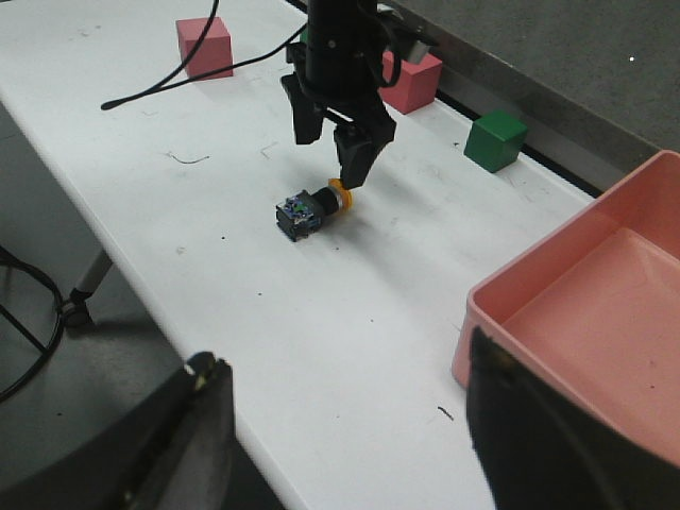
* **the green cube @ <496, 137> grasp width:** 6.3 cm
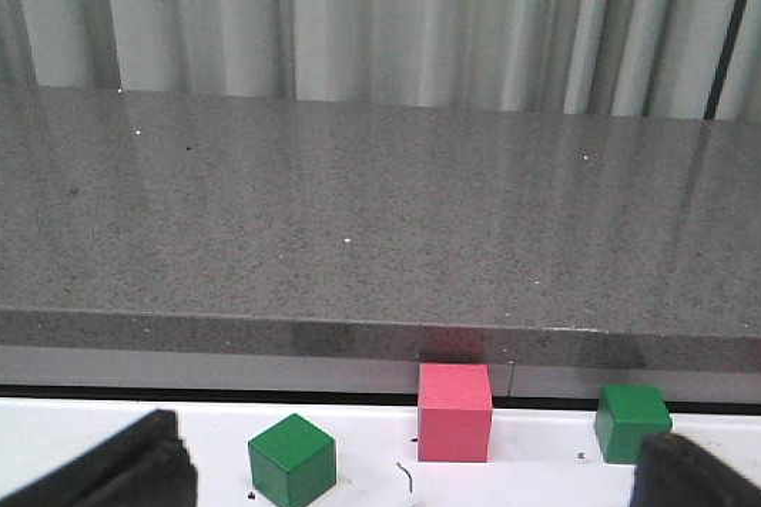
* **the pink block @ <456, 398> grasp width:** 5.9 cm
